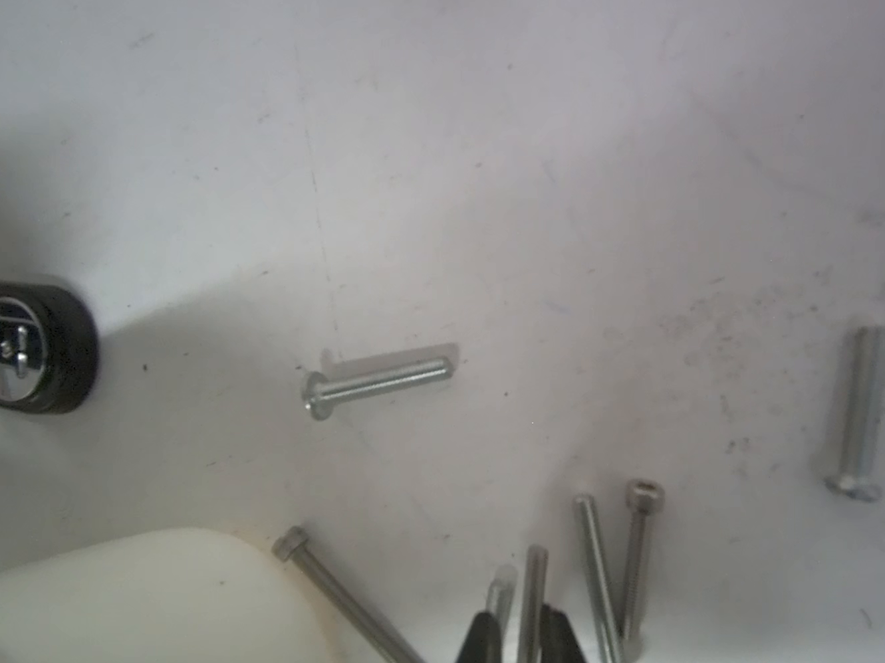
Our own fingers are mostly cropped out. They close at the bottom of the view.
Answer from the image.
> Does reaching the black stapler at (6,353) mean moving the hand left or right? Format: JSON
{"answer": "left"}
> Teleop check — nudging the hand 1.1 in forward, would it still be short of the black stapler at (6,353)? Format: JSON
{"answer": true}
